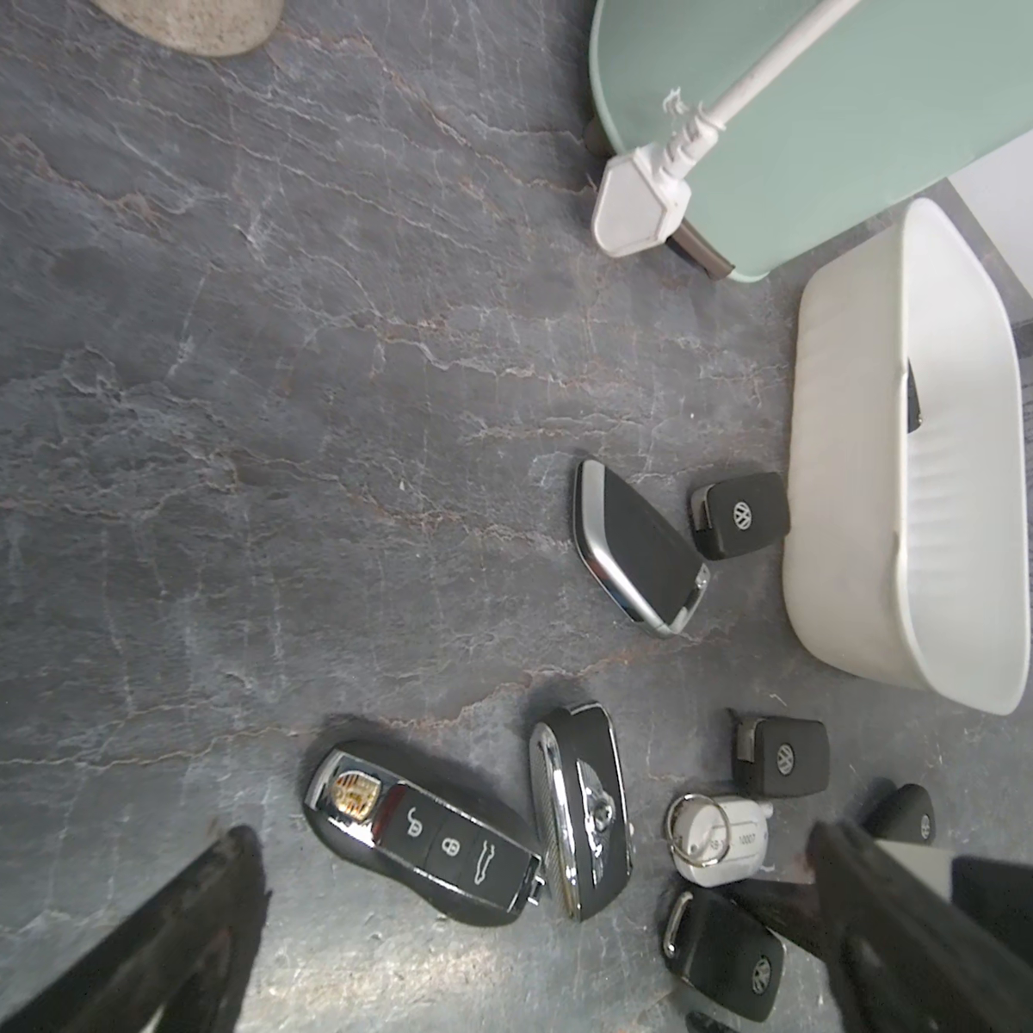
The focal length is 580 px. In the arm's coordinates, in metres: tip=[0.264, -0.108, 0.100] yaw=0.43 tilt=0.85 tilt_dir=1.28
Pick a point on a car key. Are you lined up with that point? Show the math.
Car key: pixel (396, 819)
Where the gripper would land if lowered vertically: (356, 749)
Offset right in the image ≈ 0.010 m
Offset up in the image ≈ -0.018 m
Image right, in the arm's axes = (cos(yaw), sin(yaw)) = (cos(0.43), sin(0.43)) = (0.909, 0.417)
Image up, in the arm's axes = (-sin(yaw), cos(yaw)) = (-0.417, 0.909)
Move = offset right * image right + offset up * image up = 0.010 * (0.909, 0.417) + (-0.018) * (-0.417, 0.909) = (0.017, -0.012) m
New position = tip + move = (0.264, -0.108) + (0.017, -0.012) = (0.281, -0.120) m
Distance to move = sqrt(0.017^2 + (-0.012)^2) = 0.021 m
Lined up (within 0.02 m)? 0.021 >= 0.02, so no
